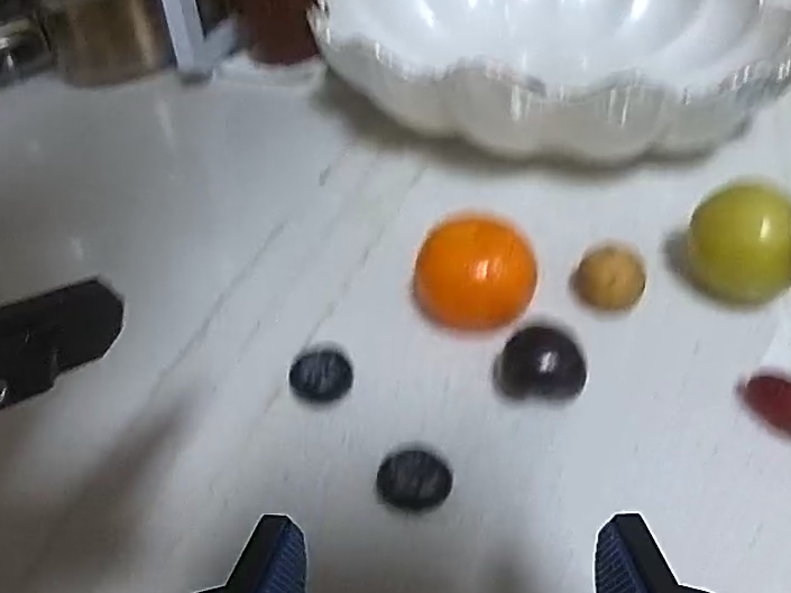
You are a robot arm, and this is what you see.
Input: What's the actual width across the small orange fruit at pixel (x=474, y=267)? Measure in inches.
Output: 1.7 inches
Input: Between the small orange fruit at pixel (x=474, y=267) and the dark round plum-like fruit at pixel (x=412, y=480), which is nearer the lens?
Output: the dark round plum-like fruit
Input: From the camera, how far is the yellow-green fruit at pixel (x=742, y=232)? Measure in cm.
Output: 23.9 centimetres
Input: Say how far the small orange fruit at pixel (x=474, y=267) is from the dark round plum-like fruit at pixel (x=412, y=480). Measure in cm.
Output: 8.0 centimetres
